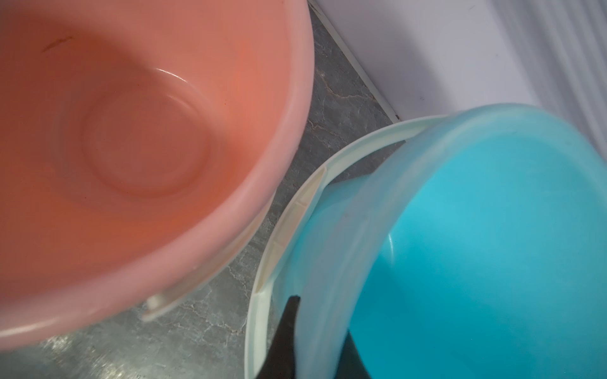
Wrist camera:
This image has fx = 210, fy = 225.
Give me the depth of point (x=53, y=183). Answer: 19.2 centimeters.
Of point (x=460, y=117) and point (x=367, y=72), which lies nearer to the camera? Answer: Point (x=460, y=117).
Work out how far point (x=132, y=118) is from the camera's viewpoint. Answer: 22.6 centimeters.
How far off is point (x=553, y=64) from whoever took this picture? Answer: 24.3 centimeters.
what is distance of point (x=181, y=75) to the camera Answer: 23.9 centimeters.
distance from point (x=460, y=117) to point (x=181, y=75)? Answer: 27.1 centimeters.
